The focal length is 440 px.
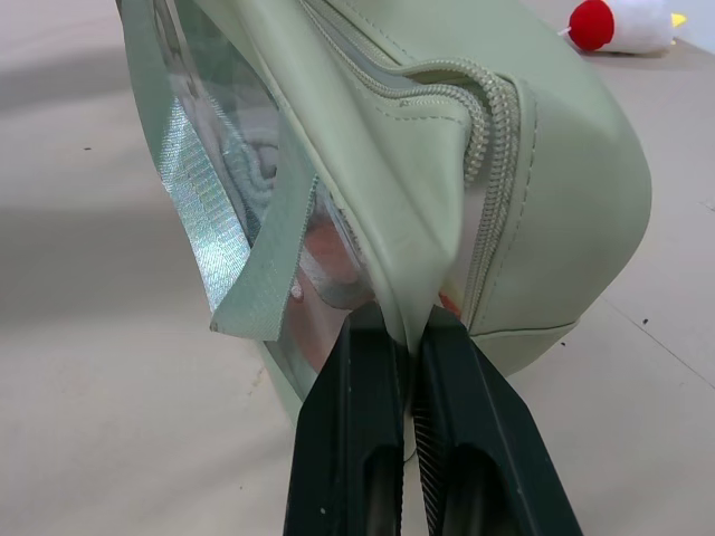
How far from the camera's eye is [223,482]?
171 mm

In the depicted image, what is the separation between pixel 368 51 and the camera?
0.331ft

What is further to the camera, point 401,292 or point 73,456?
point 73,456

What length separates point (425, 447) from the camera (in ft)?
0.230

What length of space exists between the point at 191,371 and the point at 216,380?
0.012 m

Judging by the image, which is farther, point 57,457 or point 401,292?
point 57,457

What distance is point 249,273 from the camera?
5.14 inches

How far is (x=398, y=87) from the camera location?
96 millimetres

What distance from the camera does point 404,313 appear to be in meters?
0.075

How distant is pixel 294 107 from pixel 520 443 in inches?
2.81

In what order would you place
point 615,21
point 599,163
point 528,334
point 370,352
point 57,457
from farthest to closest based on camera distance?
point 615,21
point 57,457
point 528,334
point 599,163
point 370,352

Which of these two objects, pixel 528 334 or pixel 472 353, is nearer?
pixel 472 353

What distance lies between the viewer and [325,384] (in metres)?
0.067

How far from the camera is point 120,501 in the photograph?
0.164 meters

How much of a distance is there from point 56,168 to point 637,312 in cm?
35.6

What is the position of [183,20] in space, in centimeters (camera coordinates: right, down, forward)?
(-6.8, -9.9, 17.4)

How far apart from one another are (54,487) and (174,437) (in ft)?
0.146

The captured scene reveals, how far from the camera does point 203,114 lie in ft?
0.614

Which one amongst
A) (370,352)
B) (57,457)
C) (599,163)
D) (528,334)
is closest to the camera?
(370,352)

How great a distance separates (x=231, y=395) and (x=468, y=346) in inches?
5.83

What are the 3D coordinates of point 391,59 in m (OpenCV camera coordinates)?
(0.008, -0.047, 0.099)

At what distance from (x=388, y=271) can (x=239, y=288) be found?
7.2 cm

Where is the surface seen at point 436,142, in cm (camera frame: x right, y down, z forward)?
(1.6, -2.4, 8.5)
